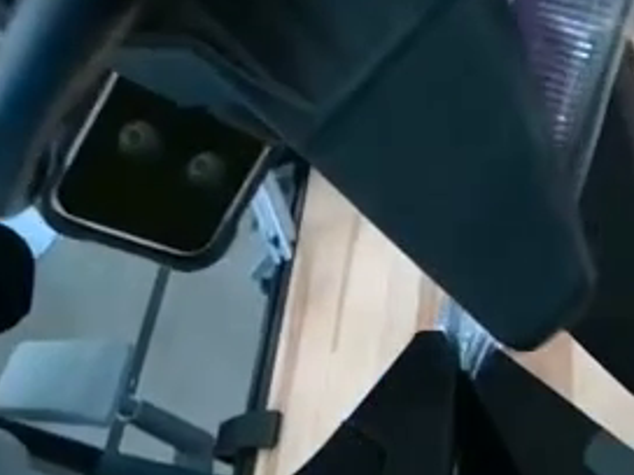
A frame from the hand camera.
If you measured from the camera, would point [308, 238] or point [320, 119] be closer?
Point [320, 119]
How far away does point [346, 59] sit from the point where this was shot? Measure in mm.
89 mm
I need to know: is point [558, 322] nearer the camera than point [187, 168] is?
Yes
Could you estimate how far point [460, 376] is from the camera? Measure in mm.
90 mm
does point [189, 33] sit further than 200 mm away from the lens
No
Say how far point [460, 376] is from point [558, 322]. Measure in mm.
17 mm
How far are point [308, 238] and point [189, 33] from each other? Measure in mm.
505 mm
